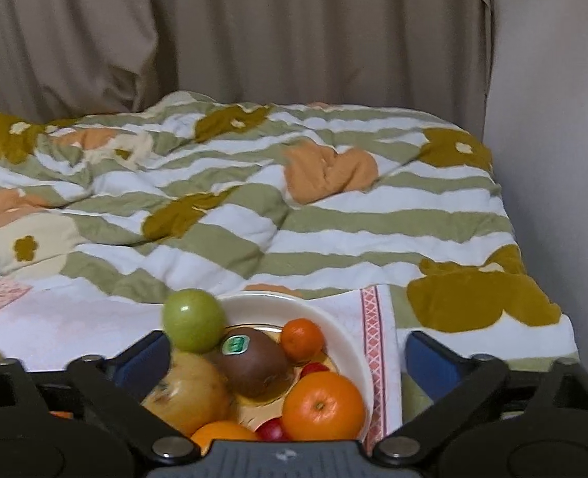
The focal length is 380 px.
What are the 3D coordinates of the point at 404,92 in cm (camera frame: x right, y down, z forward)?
(40.5, -53.4, 129.8)

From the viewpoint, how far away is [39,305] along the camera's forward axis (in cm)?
40.6

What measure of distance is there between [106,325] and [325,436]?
0.882 feet

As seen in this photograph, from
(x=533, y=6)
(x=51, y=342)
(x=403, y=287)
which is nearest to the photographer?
(x=51, y=342)

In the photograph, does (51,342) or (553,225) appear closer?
(51,342)

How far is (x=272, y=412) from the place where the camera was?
0.290 m

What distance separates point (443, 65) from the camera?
1.186 metres

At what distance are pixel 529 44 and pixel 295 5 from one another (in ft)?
2.431

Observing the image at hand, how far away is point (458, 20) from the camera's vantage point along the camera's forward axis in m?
1.051

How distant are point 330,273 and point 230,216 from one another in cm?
22.6

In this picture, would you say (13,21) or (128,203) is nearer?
(128,203)

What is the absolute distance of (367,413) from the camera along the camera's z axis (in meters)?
0.259

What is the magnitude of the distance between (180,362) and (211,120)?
39.14 inches

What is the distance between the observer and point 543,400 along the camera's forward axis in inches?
2.52

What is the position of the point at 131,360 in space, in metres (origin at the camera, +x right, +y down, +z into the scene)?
(-0.045, 0.034, 0.097)

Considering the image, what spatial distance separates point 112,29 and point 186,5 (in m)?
0.264

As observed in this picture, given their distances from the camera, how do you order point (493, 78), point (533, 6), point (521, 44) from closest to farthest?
point (533, 6) < point (521, 44) < point (493, 78)

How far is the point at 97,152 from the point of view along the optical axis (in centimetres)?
98.7

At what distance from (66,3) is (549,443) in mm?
1539

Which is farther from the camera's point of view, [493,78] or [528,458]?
[493,78]

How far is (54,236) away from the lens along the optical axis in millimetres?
750

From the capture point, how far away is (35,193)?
872 millimetres

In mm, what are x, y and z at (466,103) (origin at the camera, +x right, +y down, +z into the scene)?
(598, -469, 1186)
